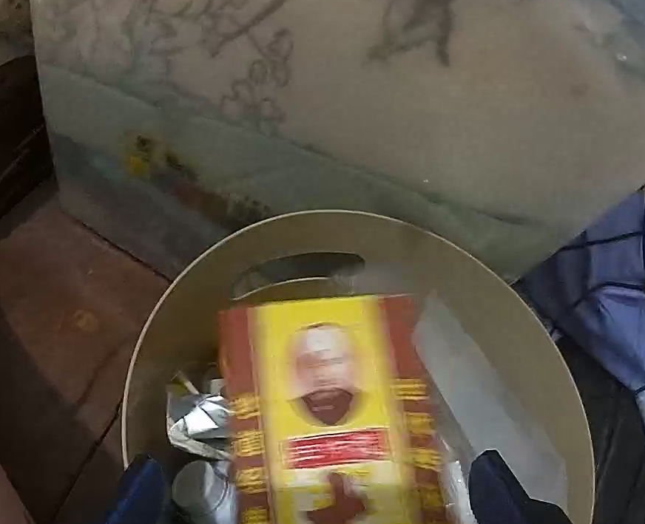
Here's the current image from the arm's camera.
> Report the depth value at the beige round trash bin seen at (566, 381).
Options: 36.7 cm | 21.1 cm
21.1 cm
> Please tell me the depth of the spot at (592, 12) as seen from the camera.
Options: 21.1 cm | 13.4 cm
13.4 cm
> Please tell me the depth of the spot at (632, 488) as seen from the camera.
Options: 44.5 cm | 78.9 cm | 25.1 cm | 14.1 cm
44.5 cm
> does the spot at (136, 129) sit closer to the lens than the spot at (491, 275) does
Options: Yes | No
No
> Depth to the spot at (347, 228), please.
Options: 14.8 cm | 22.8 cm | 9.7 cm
22.8 cm
